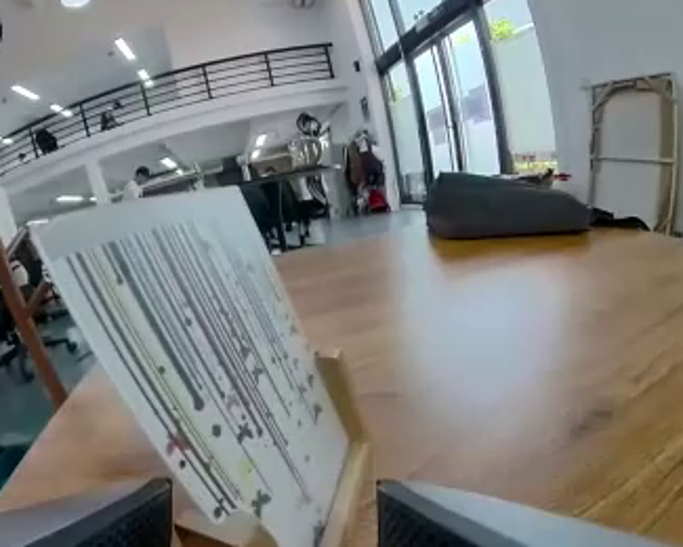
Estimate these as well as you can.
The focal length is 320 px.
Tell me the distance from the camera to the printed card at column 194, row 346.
8.2 cm
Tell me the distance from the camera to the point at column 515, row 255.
49.5 cm
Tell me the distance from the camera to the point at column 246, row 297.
11.7 cm
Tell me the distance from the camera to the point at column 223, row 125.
496.8 cm
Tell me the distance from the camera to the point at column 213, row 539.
5.8 cm
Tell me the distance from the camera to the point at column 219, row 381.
8.5 cm
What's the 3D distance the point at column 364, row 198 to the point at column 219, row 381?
570.0 cm
